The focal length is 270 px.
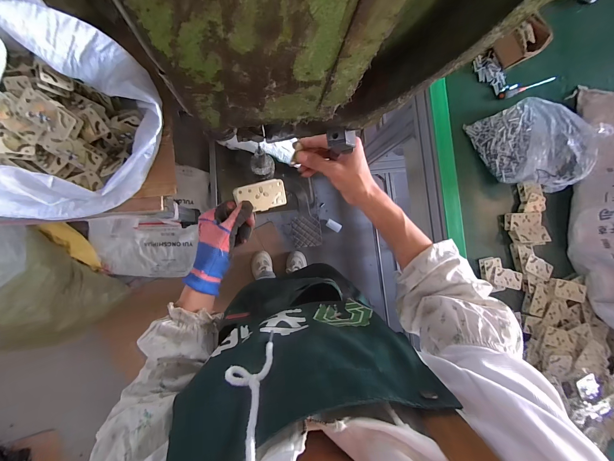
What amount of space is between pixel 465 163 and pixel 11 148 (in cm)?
90.1

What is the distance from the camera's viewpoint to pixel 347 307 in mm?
384

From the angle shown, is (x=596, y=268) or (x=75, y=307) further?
(x=75, y=307)

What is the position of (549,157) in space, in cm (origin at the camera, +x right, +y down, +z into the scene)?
(56.8, -17.0, 62.8)

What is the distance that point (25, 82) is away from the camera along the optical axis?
0.43m

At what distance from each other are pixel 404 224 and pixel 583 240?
24.51 inches

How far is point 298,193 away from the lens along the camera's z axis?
48.70 inches

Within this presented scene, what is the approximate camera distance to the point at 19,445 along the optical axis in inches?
54.06

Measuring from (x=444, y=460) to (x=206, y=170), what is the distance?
4.507 feet

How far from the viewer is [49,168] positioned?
456 mm

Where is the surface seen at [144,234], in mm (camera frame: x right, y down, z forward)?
(-806, 22, 1325)

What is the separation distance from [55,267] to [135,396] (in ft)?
3.33

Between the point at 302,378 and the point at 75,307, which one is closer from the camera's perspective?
the point at 302,378

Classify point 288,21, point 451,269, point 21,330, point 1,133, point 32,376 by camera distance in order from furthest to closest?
point 32,376
point 21,330
point 1,133
point 451,269
point 288,21

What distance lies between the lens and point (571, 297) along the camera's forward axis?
25.62 inches

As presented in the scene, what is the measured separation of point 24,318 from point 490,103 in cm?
164.5

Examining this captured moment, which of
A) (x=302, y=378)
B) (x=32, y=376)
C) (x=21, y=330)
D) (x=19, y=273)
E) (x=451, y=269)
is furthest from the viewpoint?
(x=32, y=376)

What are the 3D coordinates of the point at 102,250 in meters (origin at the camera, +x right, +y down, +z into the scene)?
(-0.962, 0.095, 1.260)

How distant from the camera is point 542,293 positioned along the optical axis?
2.135 ft

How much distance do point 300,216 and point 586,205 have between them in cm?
94.3

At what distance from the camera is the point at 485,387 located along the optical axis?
0.689ft

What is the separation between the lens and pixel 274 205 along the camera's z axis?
44.1 cm
